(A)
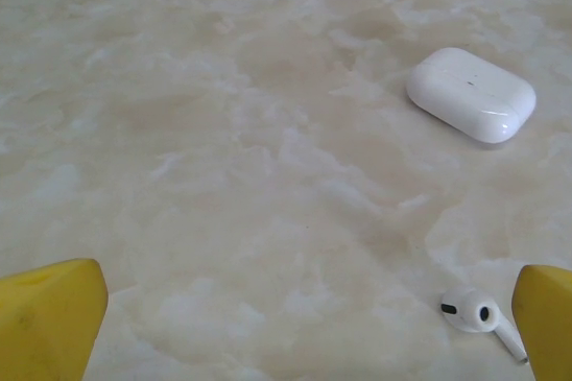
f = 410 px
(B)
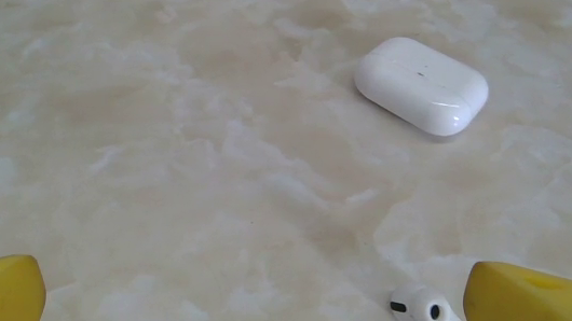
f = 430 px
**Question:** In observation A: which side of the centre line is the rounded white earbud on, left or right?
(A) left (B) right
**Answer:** B

